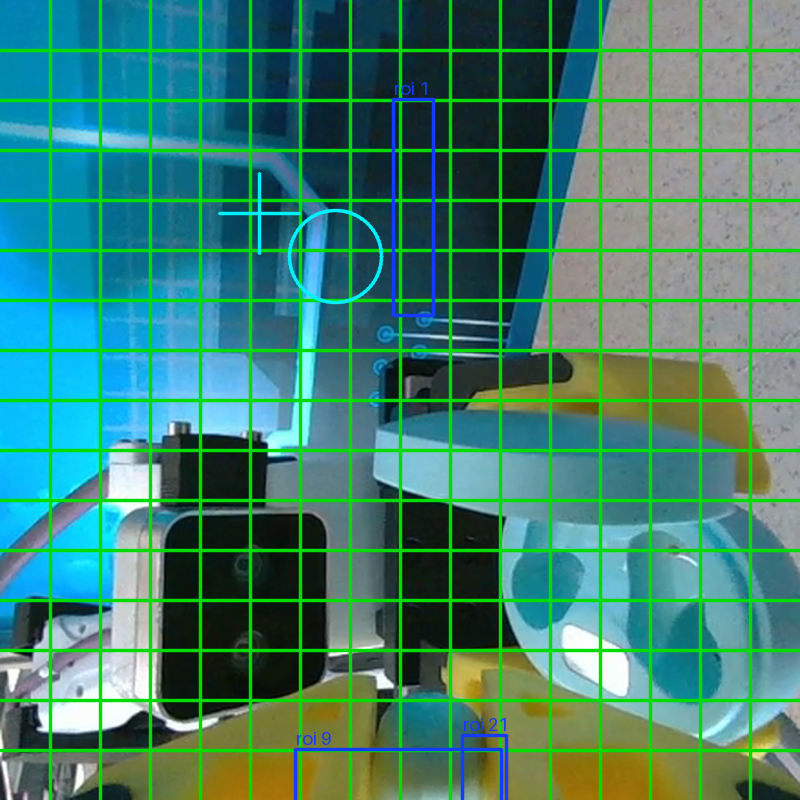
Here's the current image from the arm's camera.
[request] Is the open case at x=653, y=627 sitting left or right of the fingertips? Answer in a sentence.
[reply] To line up with the open case at x=653, y=627, the gripper must shift right.
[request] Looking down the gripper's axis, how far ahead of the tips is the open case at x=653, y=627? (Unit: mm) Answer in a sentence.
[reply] Ignoring sideways offset, the open case at x=653, y=627 is ahead of the fingertips along the tool axis by 19 millimetres.
